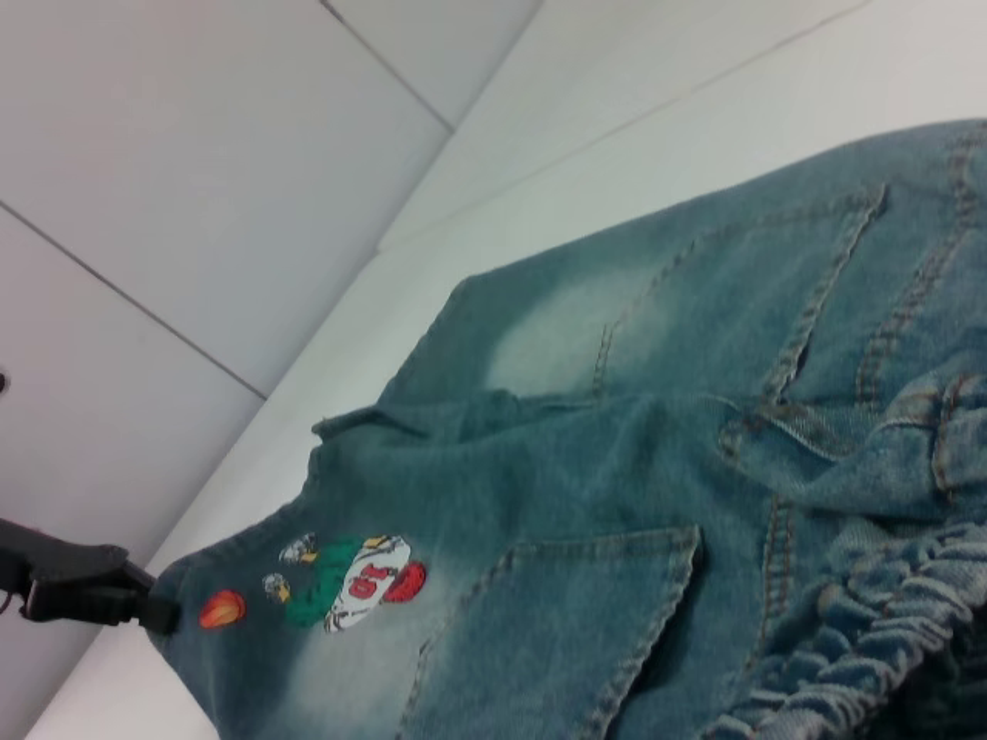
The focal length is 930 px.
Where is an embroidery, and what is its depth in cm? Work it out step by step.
Pixel: (224, 609)
Endpoints: (200, 620), (242, 599)
Apparent size = sqrt((242 - 200)^2 + (620 - 599)^2) = 47 px
Actual size: about 2.5 cm
Depth = focal length * actual size / apparent size = 930 * 2.5 / 47 = 49.5 cm
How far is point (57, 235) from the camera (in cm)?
84.6
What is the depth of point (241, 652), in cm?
48.6
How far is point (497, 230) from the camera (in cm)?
73.4
